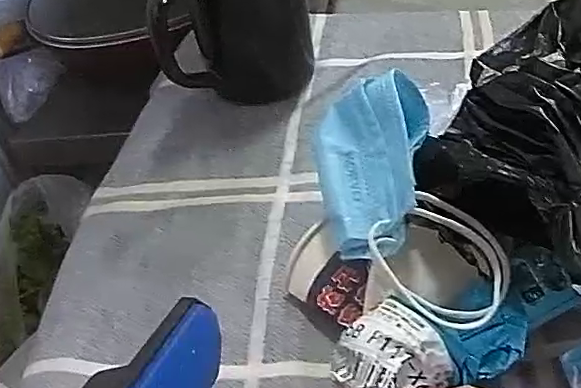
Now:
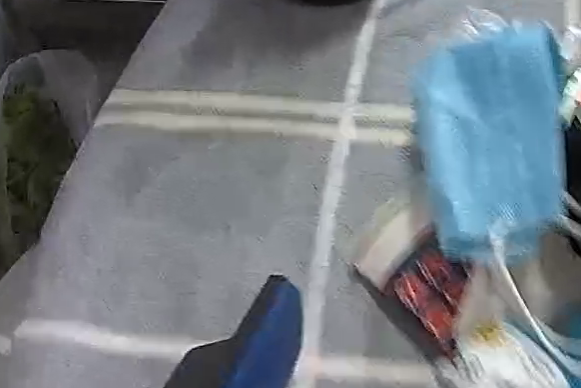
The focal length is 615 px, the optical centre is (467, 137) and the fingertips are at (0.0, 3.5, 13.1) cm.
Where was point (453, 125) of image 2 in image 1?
[340, 160]
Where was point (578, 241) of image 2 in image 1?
[444, 229]
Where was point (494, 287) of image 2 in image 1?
[377, 275]
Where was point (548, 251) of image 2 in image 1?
[423, 243]
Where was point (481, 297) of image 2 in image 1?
[373, 288]
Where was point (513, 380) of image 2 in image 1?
[387, 333]
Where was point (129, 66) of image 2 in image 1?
[109, 171]
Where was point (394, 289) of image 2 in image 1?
[317, 303]
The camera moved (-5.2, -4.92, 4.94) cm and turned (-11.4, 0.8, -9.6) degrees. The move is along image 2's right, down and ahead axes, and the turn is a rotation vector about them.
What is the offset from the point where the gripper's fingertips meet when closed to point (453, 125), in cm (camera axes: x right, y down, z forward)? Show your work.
Match in image 1: (340, 160)
Lens distortion: small
With the camera's turn undone = (340, 160) rotated by (11.4, -0.8, 9.6) degrees = (337, 14)
Disparity in x = 337 − 453 = -116 px
Pixels from centre = 337 − 467 = -130 px
Depth = (focal length × move right − pixels from centre × move ahead) / disparity = (615 × (-5.2) − (-130) × 4.94) / (-116) = (-3198 − (-642.2)) / (-116) = -2555.8 / (-116) = 22.0 cm
Right of the camera = (x − centre x) × depth / focal length = (453 − 467) × 22.0 / 615 = -0.5 cm
Down from the camera = (y − centre y) × depth / focal length = (125 − 137) × 22.0 / 615 = -0.4 cm
Offset = (right, down, depth) − fingertips = (-0.5, -0.4, 22.0) − (0.0, 3.5, 13.1) = (-0.5, -3.9, 8.9) cm
If I closed now, would that point be between the fingertips? no
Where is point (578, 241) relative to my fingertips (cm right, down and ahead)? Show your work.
Match in image 1: (444, 229)
Lens distortion: small
With the camera's turn undone = (444, 229) rotated by (11.4, -0.8, 9.6) degrees = (431, 101)
Disparity in x = 431 − 578 = -147 px
Pixels from centre = 431 − 467 = -36 px
Depth = (focal length × move right − pixels from centre × move ahead) / disparity = (615 × (-5.2) − (-36) × 4.94) / (-147) = (-3198 − (-177.84)) / (-147) = -3020.16 / (-147) = 20.5 cm
Right of the camera = (x − centre x) × depth / focal length = (578 − 467) × 20.5 / 615 = 3.7 cm
Down from the camera = (y − centre y) × depth / focal length = (241 − 137) × 20.5 / 615 = 3.5 cm
Offset = (right, down, depth) − fingertips = (3.7, 3.5, 20.5) − (0.0, 3.5, 13.1) = (3.7, 0.0, 7.4) cm
If I closed now, would that point be between the fingertips? no
